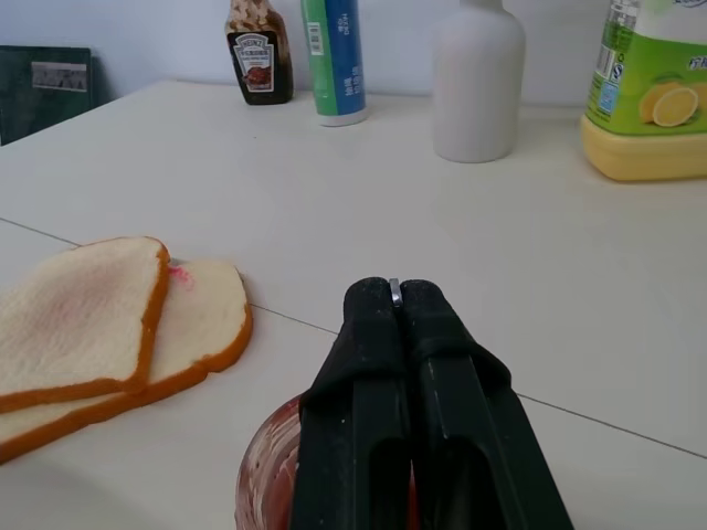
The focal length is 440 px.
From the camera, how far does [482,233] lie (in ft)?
1.080

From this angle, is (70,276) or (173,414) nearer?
(173,414)

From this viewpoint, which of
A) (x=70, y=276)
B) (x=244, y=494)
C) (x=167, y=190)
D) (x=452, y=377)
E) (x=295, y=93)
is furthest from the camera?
(x=295, y=93)

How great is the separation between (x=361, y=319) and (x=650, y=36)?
0.345 metres

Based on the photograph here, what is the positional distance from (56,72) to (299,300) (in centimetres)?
95.2

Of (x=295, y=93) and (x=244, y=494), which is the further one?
(x=295, y=93)

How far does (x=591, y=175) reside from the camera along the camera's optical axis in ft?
1.250

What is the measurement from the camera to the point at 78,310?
278 millimetres

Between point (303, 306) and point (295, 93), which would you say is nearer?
point (303, 306)

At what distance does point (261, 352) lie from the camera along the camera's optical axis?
26.3cm

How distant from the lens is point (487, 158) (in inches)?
16.38

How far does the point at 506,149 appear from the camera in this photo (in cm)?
41.8

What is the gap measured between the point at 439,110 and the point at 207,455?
1.166 ft

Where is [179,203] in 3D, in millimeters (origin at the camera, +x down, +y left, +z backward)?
(-59, 164, -422)

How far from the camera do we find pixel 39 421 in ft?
0.756

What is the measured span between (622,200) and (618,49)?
114mm

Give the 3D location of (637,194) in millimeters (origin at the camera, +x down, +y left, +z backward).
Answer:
(-57, -236, -348)

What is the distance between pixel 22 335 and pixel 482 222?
0.327m

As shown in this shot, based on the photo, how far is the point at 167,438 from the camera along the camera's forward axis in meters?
0.224

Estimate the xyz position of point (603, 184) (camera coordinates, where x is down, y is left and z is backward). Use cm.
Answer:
(-6.8, -21.9, -36.5)

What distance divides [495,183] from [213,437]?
30.6 cm

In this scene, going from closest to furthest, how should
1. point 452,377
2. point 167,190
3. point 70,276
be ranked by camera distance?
point 452,377 < point 70,276 < point 167,190

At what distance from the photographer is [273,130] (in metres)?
0.546
